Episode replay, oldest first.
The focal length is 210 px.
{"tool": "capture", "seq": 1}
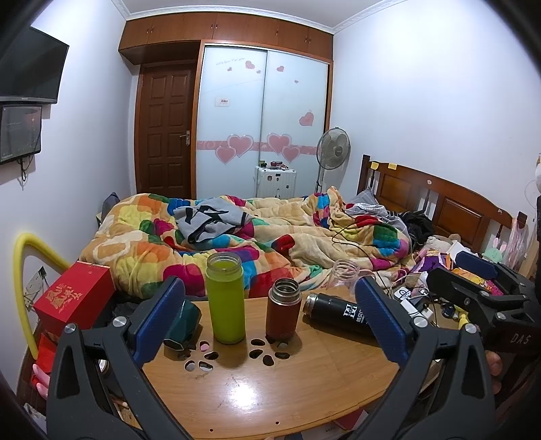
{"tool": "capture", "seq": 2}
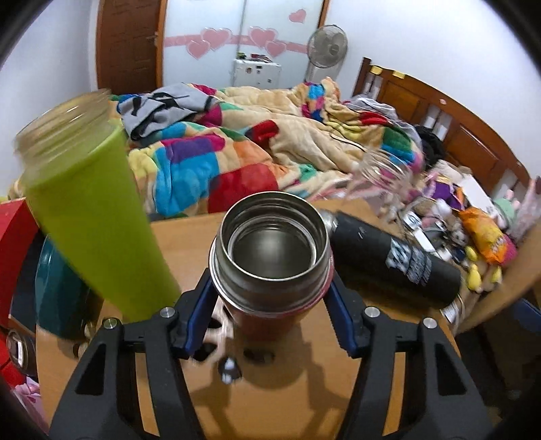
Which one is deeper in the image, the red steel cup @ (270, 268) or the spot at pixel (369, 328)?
the red steel cup @ (270, 268)

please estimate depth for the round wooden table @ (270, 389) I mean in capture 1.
about 25.7 cm

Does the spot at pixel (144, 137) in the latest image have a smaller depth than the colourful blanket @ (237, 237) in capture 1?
yes

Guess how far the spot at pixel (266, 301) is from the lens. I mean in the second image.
about 8.1 cm

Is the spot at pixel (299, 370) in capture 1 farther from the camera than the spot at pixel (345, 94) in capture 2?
no

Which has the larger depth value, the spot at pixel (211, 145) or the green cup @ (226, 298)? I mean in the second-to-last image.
the spot at pixel (211, 145)

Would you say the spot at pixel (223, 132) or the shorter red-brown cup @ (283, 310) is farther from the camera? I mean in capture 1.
the spot at pixel (223, 132)

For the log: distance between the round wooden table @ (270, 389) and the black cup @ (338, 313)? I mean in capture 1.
about 20.3 cm

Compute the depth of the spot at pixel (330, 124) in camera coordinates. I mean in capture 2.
about 71.8 cm

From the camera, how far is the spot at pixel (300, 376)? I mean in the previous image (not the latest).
about 28.3 cm

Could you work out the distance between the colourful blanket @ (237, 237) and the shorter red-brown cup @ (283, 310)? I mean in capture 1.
about 55.2 cm

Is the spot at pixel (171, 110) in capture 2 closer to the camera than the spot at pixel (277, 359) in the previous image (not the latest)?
no

